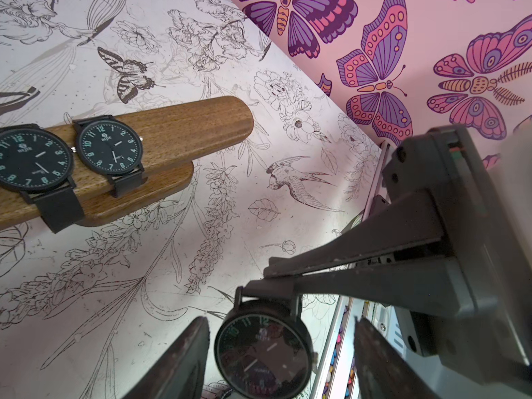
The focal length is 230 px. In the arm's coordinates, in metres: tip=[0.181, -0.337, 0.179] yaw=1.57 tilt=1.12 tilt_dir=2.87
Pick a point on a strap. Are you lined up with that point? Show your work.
Strap: at (58, 205)
Where the gripper would land if it went straight down: (283, 330)
Offset right in the picture ≈ -0.121 m
Offset up in the picture ≈ 0.073 m
Picture right, in the arm's axes = (cos(yaw), sin(yaw)) = (cos(1.57), sin(1.57)) = (0.001, 1.000)
Picture up, in the arm's axes = (-sin(yaw), cos(yaw)) = (-1.000, 0.001)
Move = offset right × picture right + offset up × picture up = -0.121 × (0.001, 1.000) + 0.073 × (-1.000, 0.001) = (-0.073, -0.121) m
Goal = tip + move = (0.181, -0.337) + (-0.073, -0.121) = (0.108, -0.458) m
Length of the move = √((-0.073)² + (-0.121)²) = 0.141 m
Lined up (within 0.02 m)? 0.141 ≥ 0.02, so no
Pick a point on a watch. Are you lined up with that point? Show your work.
Watch: at (26, 158)
Where the gripper would land if it went straight down: (283, 330)
Offset right in the picture ≈ -0.141 m
Offset up in the picture ≈ 0.091 m
Picture right, in the arm's axes = (cos(yaw), sin(yaw)) = (cos(1.57), sin(1.57)) = (0.001, 1.000)
Picture up, in the arm's axes = (-sin(yaw), cos(yaw)) = (-1.000, 0.001)
Move = offset right × picture right + offset up × picture up = -0.141 × (0.001, 1.000) + 0.091 × (-1.000, 0.001) = (-0.091, -0.141) m
Goal = tip + move = (0.181, -0.337) + (-0.091, -0.141) = (0.090, -0.478) m
Length of the move = √((-0.091)² + (-0.141)²) = 0.168 m
Lined up (within 0.02 m)? 0.168 ≥ 0.02, so no
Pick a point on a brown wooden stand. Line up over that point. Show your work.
Brown wooden stand: at (186, 131)
Where the gripper would land if it went straight down: (283, 330)
Offset right in the picture ≈ -0.060 m
Offset up in the picture ≈ 0.165 m
Picture right, in the arm's axes = (cos(yaw), sin(yaw)) = (cos(1.57), sin(1.57)) = (0.001, 1.000)
Picture up, in the arm's axes = (-sin(yaw), cos(yaw)) = (-1.000, 0.001)
Move = offset right × picture right + offset up × picture up = -0.060 × (0.001, 1.000) + 0.165 × (-1.000, 0.001) = (-0.165, -0.060) m
Goal = tip + move = (0.181, -0.337) + (-0.165, -0.060) = (0.016, -0.397) m
Length of the move = √((-0.165)² + (-0.060)²) = 0.176 m
Already lined up (within 0.02 m)? 0.176 ≥ 0.02, so no
